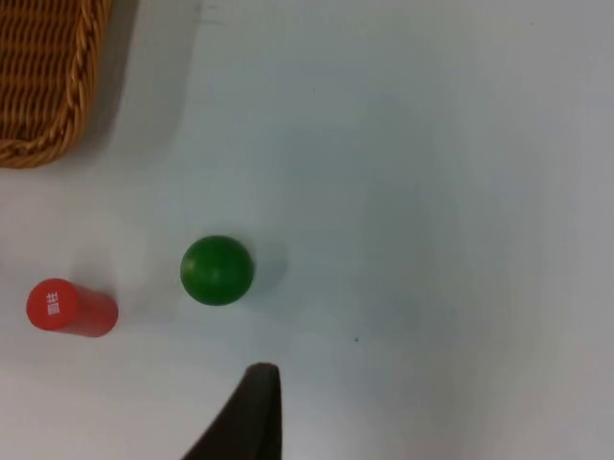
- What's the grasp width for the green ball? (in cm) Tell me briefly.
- About 4.4 cm across.
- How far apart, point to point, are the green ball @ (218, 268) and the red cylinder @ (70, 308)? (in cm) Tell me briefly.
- Estimated: 8.2 cm.
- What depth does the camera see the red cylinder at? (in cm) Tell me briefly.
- Its depth is about 31.9 cm.
